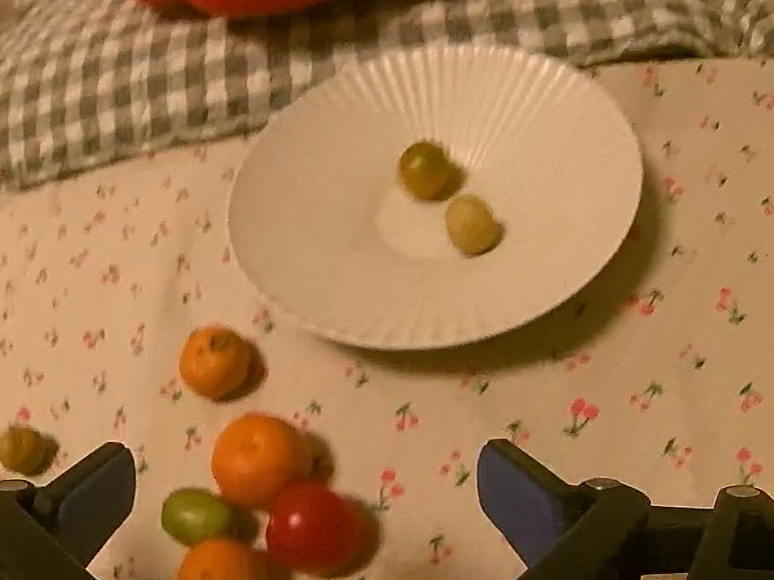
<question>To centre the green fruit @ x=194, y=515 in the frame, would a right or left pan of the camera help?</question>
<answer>Left.</answer>
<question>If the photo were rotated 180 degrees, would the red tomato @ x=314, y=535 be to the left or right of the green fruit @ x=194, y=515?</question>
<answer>Left.</answer>
